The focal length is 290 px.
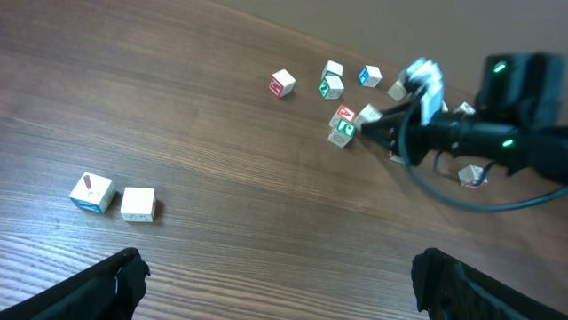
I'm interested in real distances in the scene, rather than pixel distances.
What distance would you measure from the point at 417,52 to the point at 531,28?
0.204m

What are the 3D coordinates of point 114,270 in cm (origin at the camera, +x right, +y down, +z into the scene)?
(-4.7, 3.0, 7.9)

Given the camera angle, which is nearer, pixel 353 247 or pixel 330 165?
pixel 353 247

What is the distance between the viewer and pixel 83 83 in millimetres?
395

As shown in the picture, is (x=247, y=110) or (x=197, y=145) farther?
(x=247, y=110)

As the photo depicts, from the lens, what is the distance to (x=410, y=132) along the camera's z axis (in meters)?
0.388

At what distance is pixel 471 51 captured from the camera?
1.993 feet

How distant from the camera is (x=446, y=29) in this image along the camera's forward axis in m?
0.575

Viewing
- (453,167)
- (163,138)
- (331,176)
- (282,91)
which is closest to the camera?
(163,138)

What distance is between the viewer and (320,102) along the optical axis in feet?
1.706

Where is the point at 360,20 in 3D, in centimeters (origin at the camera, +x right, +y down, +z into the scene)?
(15.4, -28.3, 57.9)

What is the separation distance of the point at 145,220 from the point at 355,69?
1.600ft

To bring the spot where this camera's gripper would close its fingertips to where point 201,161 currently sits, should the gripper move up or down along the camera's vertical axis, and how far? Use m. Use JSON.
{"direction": "up", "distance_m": 0.033}

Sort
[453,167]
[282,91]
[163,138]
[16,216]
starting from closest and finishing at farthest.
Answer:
[16,216] < [163,138] < [282,91] < [453,167]

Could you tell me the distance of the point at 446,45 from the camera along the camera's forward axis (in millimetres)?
604

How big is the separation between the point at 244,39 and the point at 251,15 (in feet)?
0.262

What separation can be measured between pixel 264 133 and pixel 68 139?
254mm

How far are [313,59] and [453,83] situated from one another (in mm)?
358

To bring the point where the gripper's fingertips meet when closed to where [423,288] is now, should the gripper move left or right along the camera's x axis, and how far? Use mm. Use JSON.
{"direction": "right", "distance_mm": 46}

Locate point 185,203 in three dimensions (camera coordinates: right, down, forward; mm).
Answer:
(-122, 52, 356)

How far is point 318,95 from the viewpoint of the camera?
20.75 inches

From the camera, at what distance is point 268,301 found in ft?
1.078

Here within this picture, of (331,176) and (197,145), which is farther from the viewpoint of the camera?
(331,176)

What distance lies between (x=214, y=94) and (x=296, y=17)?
26.7 centimetres

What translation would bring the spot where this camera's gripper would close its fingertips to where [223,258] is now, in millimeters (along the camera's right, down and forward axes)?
(-71, 80, 242)

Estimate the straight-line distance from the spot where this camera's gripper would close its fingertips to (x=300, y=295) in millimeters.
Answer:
278

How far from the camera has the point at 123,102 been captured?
15.69 inches
